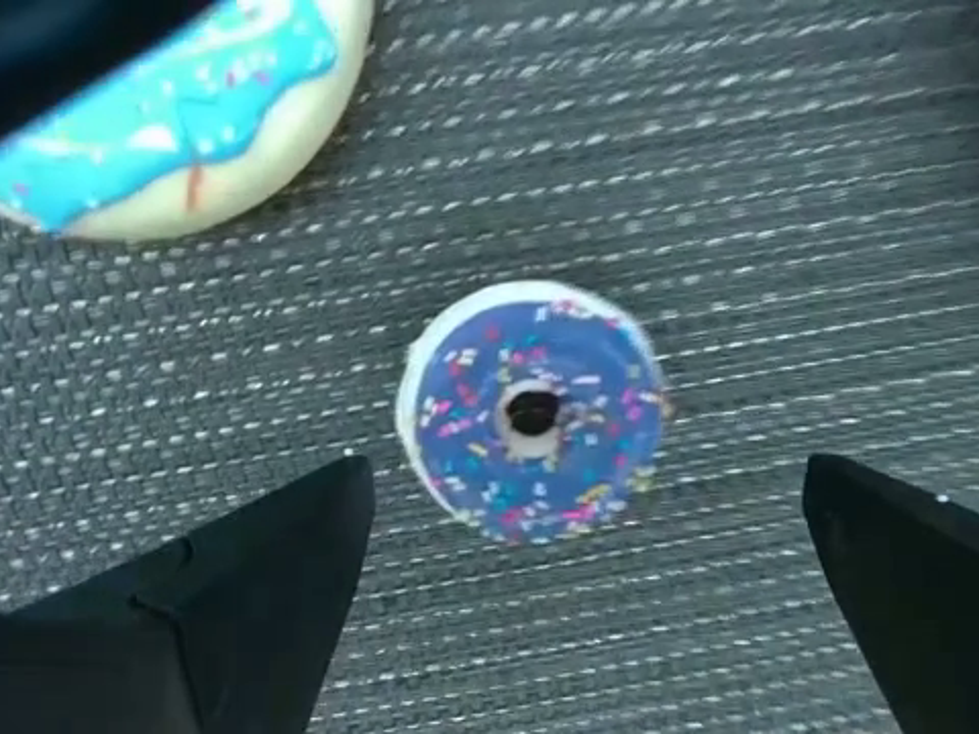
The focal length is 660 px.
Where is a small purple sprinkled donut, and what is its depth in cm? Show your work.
Position in the image: (531, 414)
Edge pixels: (396, 411), (665, 411)
Span in the image = 665 - 396 = 269 px
Actual span ≈ 4.9 cm
Depth = focal length × actual span / span in the image = 660 × 4.9 / 269 = 12.0 cm
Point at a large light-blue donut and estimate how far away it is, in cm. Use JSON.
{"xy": [166, 102], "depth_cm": 9.0}
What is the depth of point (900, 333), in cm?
13.6
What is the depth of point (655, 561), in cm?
14.8
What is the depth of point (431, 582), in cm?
14.5
